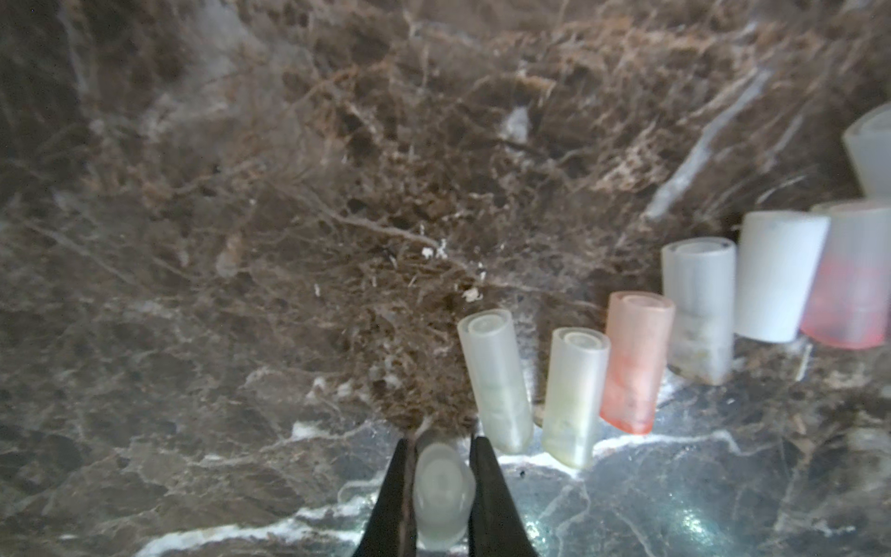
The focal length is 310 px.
Straight-line range from the fingertips to the held cap: 2.6 centimetres.
